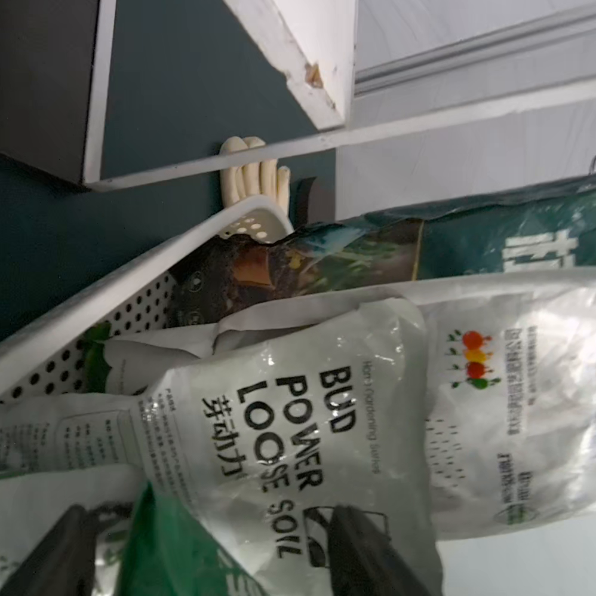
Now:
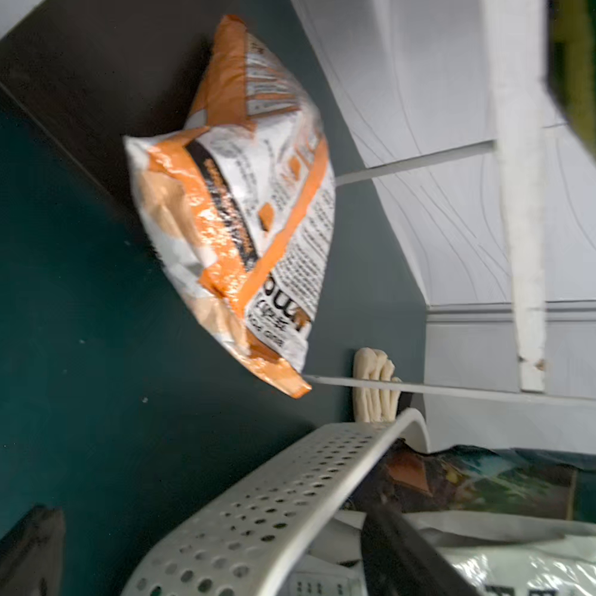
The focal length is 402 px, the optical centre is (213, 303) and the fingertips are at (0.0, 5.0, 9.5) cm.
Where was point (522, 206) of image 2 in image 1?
out of view
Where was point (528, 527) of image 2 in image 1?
[329, 303]
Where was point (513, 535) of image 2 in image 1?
[314, 317]
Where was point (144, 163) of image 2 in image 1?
out of view
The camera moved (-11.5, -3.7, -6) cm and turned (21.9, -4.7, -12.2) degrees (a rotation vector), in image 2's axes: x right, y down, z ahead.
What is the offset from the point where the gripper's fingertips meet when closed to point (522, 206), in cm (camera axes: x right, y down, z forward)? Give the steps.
In image 1: out of view, so can't triangulate
Depth: about 12.9 cm
Right of the camera: about 10.0 cm
Down from the camera: about -2.9 cm
From the fingertips = (right, down, depth) - fingertips = (10.0, -2.9, 12.9) - (0.0, 5.0, 9.5) = (10.0, -7.9, 3.4) cm
Is that point where the fingertips would close? no
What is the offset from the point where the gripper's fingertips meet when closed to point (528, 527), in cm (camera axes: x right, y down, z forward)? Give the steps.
In image 1: (329, 303)
Lens distortion: small
Without the rotation = (329, 303) rotated by (-21.9, 4.7, 12.2) degrees = (358, 499)
Shift in x = 358 - 528 = -170 px
Pixels from centre = 358 - 213 = 145 px
Depth = (focal length * move right - pixels from centre * move ahead) / shift = (402 * (-11.5) - 145 * (-6)) / (-170) = (-4623 - (-870)) / (-170) = -3753 / (-170) = 22.1 cm
Right of the camera: about 17.4 cm
Down from the camera: about 11.5 cm
From the fingertips = (right, down, depth) - fingertips = (17.4, 11.5, 22.1) - (0.0, 5.0, 9.5) = (17.4, 6.5, 12.6) cm
Is that point where the fingertips would close? no
